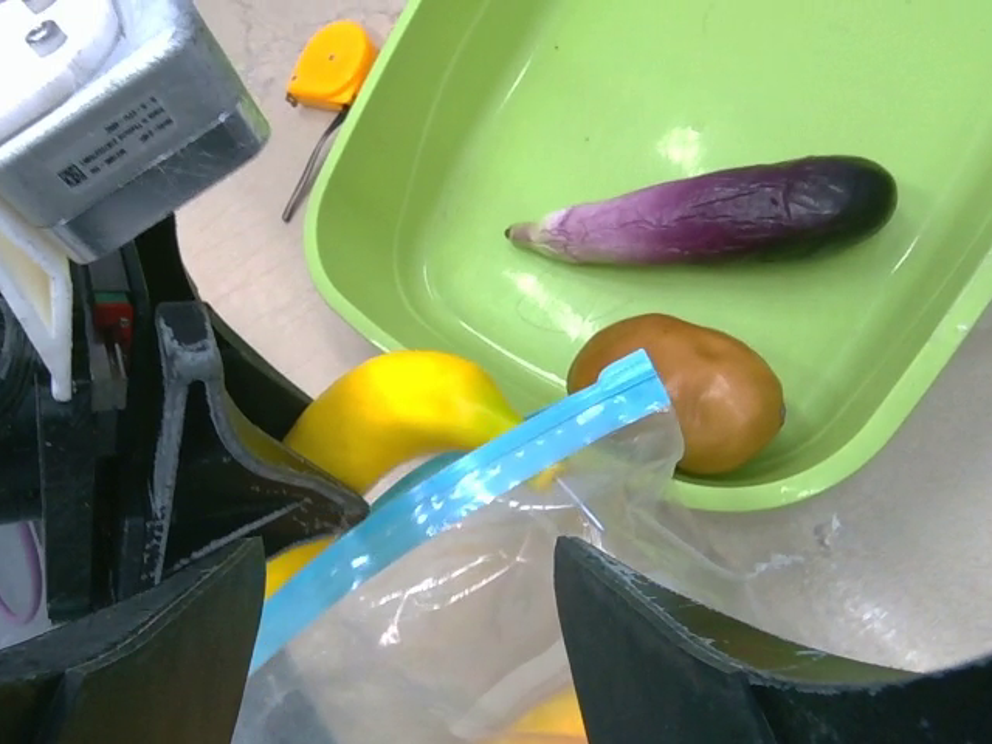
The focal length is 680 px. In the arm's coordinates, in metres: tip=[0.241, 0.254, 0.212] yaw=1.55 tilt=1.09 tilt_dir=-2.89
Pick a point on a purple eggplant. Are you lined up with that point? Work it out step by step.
Purple eggplant: pixel (707, 210)
Going straight down, the gripper lands at: (597, 563)
Error right in the image ≈ 0.069 m
Error up in the image ≈ 0.146 m
Image right, in the arm's axes = (cos(yaw), sin(yaw)) = (cos(1.55), sin(1.55)) = (0.021, 1.000)
Image up, in the arm's axes = (-sin(yaw), cos(yaw)) = (-1.000, 0.021)
Move = error right × image right + error up × image up = 0.069 × (0.021, 1.000) + 0.146 × (-1.000, 0.021) = (-0.145, 0.072) m
Target = tip + move = (0.241, 0.254) + (-0.145, 0.072) = (0.096, 0.326) m
Length of the move = √((-0.145)² + 0.072²) = 0.162 m
Lined up (within 0.02 m)? 0.162 ≥ 0.02, so no
